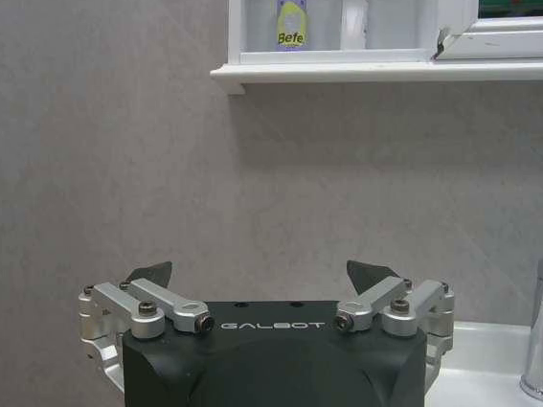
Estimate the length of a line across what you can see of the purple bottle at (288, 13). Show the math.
Real size ≈ 4.0 cm
Opposite edges: (278, 13), (305, 13)
Size in pixels = 305 − 278 = 27 px
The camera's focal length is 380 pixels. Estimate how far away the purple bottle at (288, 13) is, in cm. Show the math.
Depth = focal length × real size / size in pixels = 380 × 4.0 / 27 = 56.3 cm
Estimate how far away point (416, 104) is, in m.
0.592
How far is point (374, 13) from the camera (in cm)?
59.7
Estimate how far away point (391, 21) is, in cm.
59.4
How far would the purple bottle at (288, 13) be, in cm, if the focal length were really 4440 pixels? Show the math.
Depth = focal length × real size / size in pixels = 4440 × 4.0 / 27 = 657.8 cm
